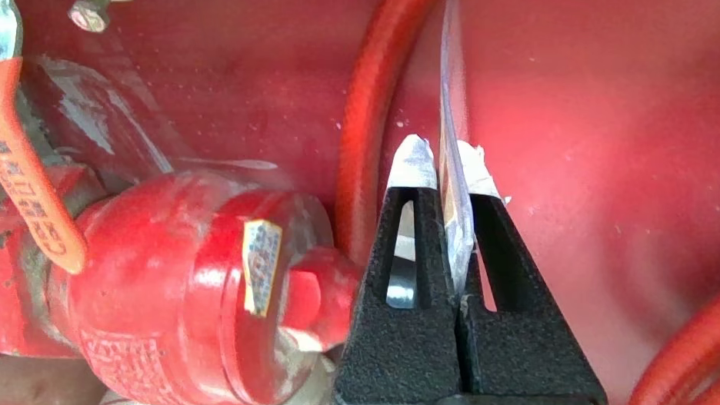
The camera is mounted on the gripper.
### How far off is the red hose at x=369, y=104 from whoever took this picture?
22.1 centimetres

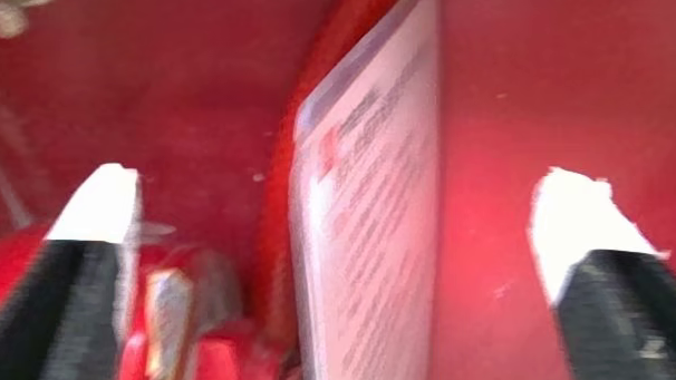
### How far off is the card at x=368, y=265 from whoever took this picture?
18.8 centimetres

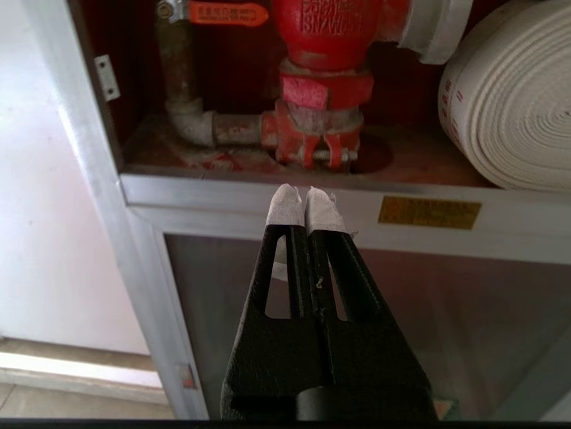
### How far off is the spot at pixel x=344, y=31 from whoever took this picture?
33.1 centimetres

